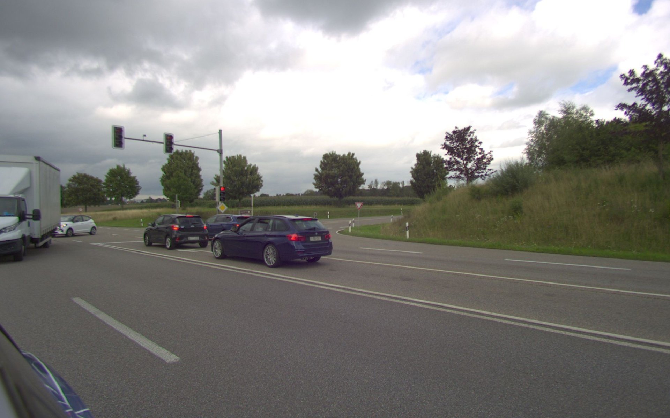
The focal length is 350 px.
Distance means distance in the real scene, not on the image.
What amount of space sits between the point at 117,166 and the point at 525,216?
72397 millimetres

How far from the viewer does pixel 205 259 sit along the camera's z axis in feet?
37.9

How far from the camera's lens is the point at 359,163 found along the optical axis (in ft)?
212

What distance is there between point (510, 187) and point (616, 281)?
16.5 m

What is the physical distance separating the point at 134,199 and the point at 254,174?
26682mm

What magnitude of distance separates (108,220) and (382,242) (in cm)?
5190

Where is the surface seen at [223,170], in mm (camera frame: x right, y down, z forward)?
(-18585, -6318, 60626)

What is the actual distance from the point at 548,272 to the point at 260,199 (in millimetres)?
70441

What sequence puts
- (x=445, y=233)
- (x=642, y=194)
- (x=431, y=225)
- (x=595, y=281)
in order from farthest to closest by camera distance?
(x=431, y=225), (x=445, y=233), (x=642, y=194), (x=595, y=281)

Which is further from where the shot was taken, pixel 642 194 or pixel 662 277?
pixel 642 194

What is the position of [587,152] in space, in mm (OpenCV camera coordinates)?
(19561, -4113, 26413)

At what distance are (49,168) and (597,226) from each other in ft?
80.7

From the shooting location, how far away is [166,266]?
9.99m

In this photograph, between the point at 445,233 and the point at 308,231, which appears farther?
the point at 445,233

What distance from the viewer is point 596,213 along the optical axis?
55.9 feet

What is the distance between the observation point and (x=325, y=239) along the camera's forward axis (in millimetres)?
9996

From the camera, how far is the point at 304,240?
30.9 feet

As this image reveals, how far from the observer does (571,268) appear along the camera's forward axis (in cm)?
935

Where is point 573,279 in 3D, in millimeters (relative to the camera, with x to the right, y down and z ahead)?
(5353, 1539, 7638)

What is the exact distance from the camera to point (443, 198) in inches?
1168

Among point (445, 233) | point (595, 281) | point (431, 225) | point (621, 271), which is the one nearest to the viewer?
point (595, 281)

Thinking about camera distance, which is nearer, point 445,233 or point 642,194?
point 642,194

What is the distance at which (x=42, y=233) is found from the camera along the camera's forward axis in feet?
44.0
